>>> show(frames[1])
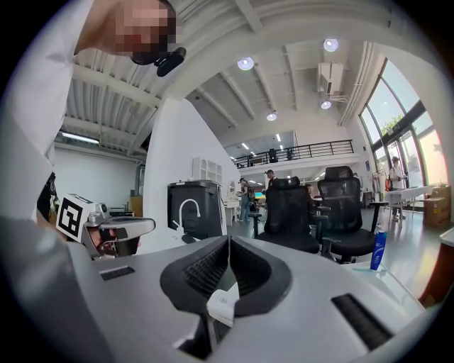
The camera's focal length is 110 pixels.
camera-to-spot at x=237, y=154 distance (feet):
25.6
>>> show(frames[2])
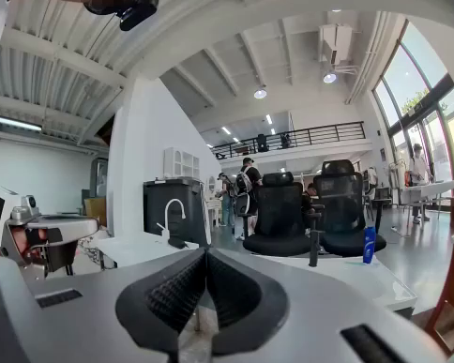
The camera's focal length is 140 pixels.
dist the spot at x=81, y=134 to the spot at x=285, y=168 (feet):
26.2
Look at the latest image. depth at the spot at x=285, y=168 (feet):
22.9
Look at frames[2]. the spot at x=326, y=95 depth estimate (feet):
17.3
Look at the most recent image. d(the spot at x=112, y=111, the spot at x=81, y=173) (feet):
8.8
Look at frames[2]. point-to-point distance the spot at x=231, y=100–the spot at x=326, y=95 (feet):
15.0
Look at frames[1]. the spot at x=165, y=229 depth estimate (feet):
3.4
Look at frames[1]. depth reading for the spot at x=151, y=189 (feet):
3.5
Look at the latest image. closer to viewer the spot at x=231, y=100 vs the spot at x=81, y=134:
spot at x=81, y=134
